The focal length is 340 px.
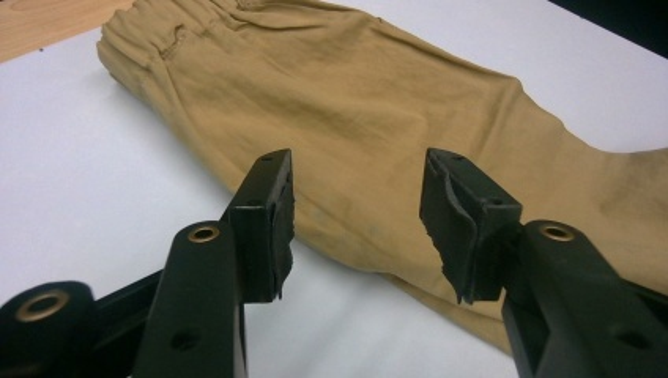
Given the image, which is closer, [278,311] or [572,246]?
[572,246]

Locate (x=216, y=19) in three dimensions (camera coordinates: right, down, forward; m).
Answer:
(-0.076, -0.110, 0.221)

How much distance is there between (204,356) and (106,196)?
169mm

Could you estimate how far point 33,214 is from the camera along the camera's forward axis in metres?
0.17

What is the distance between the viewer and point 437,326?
171mm

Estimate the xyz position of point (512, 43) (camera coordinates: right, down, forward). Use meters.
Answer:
(0.164, -0.134, 0.312)

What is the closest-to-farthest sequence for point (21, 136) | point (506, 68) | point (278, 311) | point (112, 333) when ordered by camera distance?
point (112, 333), point (278, 311), point (21, 136), point (506, 68)

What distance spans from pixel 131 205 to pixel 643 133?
372 millimetres

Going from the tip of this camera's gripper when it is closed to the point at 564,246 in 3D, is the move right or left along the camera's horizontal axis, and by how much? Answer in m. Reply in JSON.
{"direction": "right", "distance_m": 0.037}

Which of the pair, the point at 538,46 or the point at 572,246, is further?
the point at 538,46

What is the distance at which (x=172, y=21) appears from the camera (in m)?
0.21

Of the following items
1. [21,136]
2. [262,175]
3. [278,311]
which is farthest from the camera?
[21,136]

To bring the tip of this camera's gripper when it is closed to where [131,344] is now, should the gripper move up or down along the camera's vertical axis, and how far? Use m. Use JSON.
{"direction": "down", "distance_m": 0.027}

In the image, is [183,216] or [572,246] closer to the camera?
[572,246]

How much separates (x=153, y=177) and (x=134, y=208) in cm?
2.1

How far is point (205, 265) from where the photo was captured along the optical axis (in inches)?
2.58

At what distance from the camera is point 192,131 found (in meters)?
0.19

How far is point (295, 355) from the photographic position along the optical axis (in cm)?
15.5

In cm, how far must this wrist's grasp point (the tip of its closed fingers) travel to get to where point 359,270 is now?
8.0

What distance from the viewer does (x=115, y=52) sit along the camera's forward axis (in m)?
0.20

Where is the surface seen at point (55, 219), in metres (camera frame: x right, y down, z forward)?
(-0.140, 0.015, 0.171)

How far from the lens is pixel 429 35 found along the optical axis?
30.1 centimetres

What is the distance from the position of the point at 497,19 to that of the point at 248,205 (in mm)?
352

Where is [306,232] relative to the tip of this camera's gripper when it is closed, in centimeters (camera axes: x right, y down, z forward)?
(-2.4, 1.9, 5.9)

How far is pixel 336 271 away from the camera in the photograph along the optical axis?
17.8 cm

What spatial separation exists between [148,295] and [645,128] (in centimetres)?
36.4

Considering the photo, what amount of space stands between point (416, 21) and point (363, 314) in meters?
0.26
